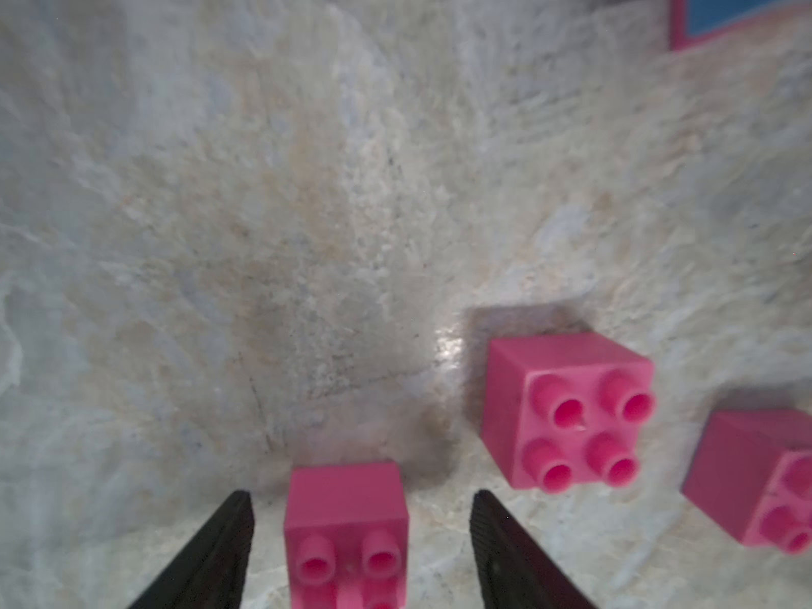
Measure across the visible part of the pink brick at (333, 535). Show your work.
Actual span ~ 3.1 cm
Edge pixels: (284, 535), (408, 535)
Span in the image = 408 - 284 = 124 px
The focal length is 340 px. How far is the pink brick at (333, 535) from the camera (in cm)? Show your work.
Distance = focal length * actual span / span in the image = 340 * 3.1 / 124 = 8.5 cm
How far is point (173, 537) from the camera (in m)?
0.105
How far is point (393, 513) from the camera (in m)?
0.086
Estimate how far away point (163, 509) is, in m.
0.102
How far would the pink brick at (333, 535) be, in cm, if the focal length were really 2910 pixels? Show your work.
Distance = focal length * actual span / span in the image = 2910 * 3.1 / 124 = 72.8 cm
